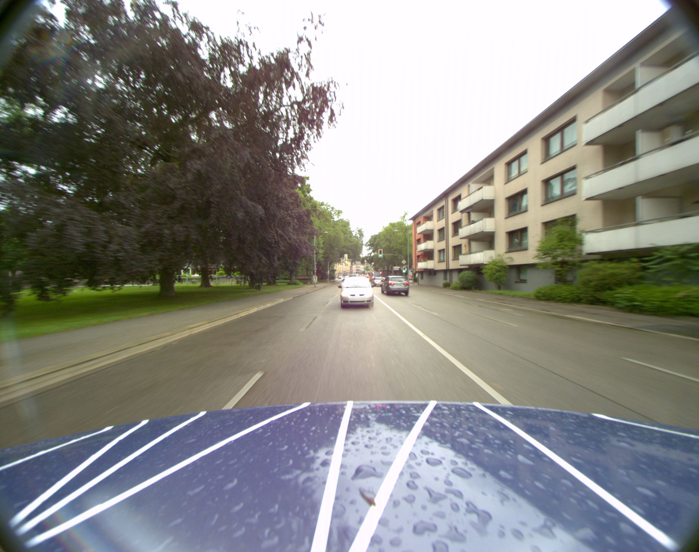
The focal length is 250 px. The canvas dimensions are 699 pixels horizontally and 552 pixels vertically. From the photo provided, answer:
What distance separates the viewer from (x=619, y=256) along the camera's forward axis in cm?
1171

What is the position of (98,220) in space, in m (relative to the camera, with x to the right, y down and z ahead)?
(-9.00, -2.09, 8.77)

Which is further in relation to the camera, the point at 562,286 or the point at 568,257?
the point at 562,286

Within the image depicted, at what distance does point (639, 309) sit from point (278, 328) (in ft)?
45.0

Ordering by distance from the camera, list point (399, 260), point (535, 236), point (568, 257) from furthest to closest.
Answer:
point (399, 260) > point (535, 236) > point (568, 257)

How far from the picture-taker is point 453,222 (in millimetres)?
28678

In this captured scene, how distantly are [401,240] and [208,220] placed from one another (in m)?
53.7

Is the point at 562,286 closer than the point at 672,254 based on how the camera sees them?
No

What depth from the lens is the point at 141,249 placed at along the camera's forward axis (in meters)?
9.85

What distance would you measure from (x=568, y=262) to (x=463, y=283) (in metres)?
10.9

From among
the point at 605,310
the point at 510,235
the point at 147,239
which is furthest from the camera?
the point at 510,235

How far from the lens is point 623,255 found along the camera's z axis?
11572 mm

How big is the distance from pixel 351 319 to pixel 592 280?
11164mm

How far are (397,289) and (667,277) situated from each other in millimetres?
12659

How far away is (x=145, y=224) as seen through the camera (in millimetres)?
9868

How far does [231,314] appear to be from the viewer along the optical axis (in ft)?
34.4

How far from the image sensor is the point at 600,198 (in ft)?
39.2

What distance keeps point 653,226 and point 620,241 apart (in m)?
1.23

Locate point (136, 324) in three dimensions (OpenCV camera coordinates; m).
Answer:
(-7.27, 1.55, 8.31)

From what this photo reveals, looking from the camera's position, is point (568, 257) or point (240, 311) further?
point (568, 257)

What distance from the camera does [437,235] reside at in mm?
33389

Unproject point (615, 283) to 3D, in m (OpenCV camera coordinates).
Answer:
(11.20, 0.18, 10.40)

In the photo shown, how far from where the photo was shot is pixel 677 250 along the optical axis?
946 cm
